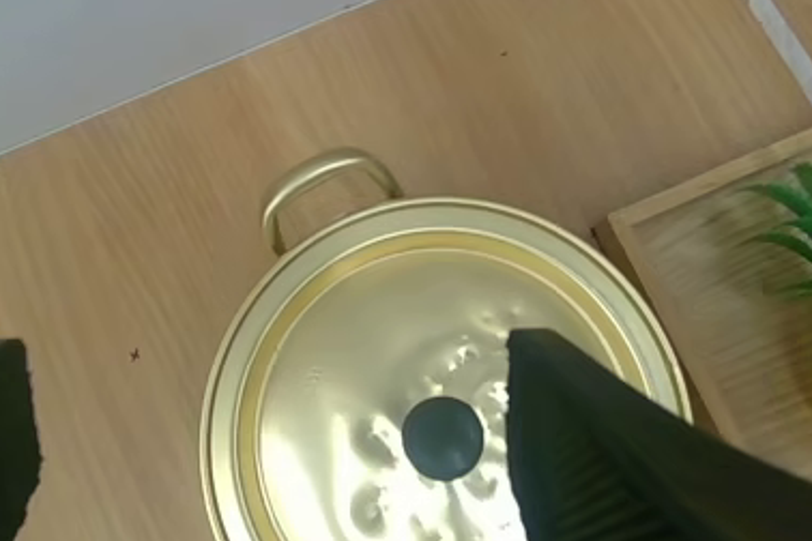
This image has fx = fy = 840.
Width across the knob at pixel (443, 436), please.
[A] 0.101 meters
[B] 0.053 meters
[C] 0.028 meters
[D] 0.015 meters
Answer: [C] 0.028 meters
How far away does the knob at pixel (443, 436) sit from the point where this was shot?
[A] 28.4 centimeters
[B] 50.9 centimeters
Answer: [A] 28.4 centimeters
